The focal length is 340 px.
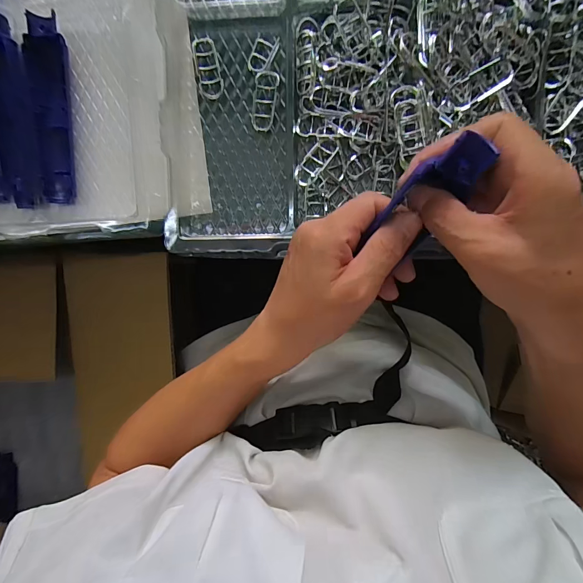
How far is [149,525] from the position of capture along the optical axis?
9.51 inches

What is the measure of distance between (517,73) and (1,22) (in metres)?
0.464

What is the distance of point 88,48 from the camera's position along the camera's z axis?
1.109ft

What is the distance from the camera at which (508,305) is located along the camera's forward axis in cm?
20.8

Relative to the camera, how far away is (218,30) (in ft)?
1.065

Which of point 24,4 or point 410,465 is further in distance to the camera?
point 24,4

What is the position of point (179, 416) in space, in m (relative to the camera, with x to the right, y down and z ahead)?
(-0.098, 0.109, 0.301)

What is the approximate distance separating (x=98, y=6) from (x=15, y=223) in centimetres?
23.0

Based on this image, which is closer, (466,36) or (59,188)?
(466,36)

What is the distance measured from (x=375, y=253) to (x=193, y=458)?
0.728ft

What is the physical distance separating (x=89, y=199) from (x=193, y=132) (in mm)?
128

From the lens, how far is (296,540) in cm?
22.6

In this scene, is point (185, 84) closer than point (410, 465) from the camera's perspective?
No

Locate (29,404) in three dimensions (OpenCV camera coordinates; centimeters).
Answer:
(-48.0, 20.7, 63.1)

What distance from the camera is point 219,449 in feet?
1.031

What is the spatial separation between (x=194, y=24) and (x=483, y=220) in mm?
318

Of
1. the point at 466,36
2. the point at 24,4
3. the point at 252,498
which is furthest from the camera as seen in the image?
the point at 24,4

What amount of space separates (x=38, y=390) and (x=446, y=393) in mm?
678

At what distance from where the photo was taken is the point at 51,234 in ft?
1.110

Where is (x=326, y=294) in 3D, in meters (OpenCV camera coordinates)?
(0.023, 0.002, 0.228)

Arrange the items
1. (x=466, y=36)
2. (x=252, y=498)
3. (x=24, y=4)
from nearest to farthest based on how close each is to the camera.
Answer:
(x=252, y=498) → (x=466, y=36) → (x=24, y=4)

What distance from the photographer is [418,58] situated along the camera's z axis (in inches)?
11.06

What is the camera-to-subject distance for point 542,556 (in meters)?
0.189
